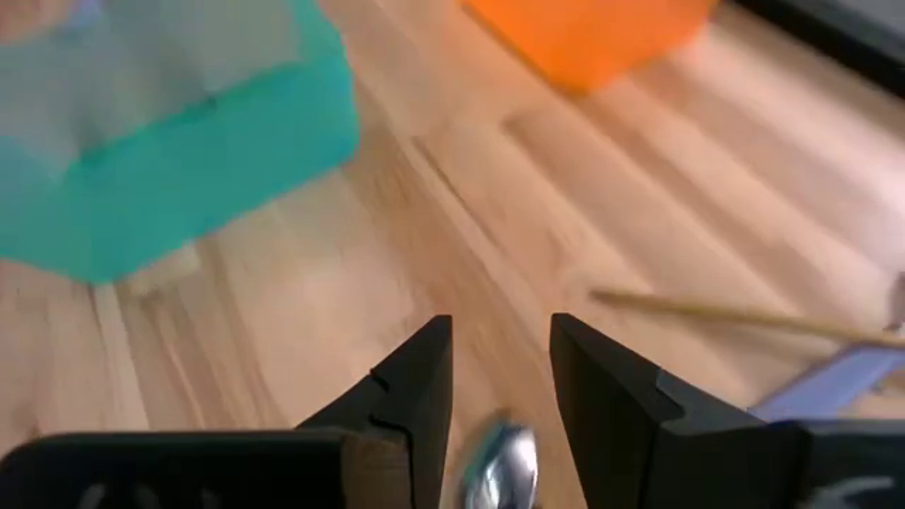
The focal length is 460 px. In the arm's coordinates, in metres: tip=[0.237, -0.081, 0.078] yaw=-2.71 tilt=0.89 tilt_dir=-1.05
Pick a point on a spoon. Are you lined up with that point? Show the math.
Spoon: pixel (498, 464)
Where the gripper would land, going straight down: (512, 415)
Gap right in the picture ≈ -0.007 m
Gap up in the picture ≈ -0.019 m
Picture right, in the arm's axes = (cos(yaw), sin(yaw)) = (cos(-2.71), sin(-2.71)) = (-0.908, -0.418)
Picture up, in the arm's axes = (-sin(yaw), cos(yaw)) = (0.418, -0.908)
Move = gap right × picture right + gap up × picture up = -0.007 × (-0.908, -0.418) + (-0.019) × (0.418, -0.908) = (-0.002, 0.020) m
New position = tip + move = (0.237, -0.081) + (-0.002, 0.020) = (0.235, -0.061) m
Length of the move = √((-0.002)² + 0.020²) = 0.02010 m
Lined up (within 0.02 m)? 0.02010 ≥ 0.02, so no
